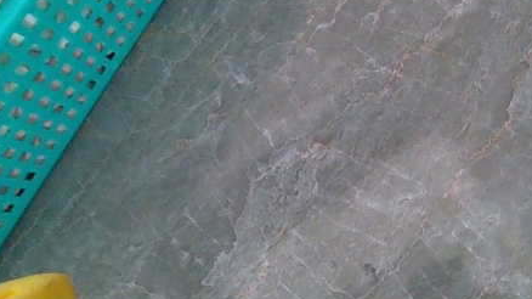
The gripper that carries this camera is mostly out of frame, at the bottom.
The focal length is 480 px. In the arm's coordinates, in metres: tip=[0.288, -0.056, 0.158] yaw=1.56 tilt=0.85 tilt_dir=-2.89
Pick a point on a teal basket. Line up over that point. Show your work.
Teal basket: at (18, 95)
Going straight down, the gripper lands at: (398, 294)
Error right in the image: about -0.168 m
Error up in the image: about 0.090 m
Image right, in the arm's axes = (cos(yaw), sin(yaw)) = (cos(1.56), sin(1.56)) = (0.011, 1.000)
Image up, in the arm's axes = (-sin(yaw), cos(yaw)) = (-1.000, 0.011)
Move = error right * image right + error up * image up = -0.168 * (0.011, 1.000) + 0.090 * (-1.000, 0.011) = (-0.092, -0.167) m
Goal = tip + move = (0.288, -0.056) + (-0.092, -0.167) = (0.196, -0.223) m
Distance to move = sqrt((-0.092)^2 + (-0.167)^2) = 0.191 m
Lined up before the move (within 0.02 m)? 0.191 >= 0.02, so no
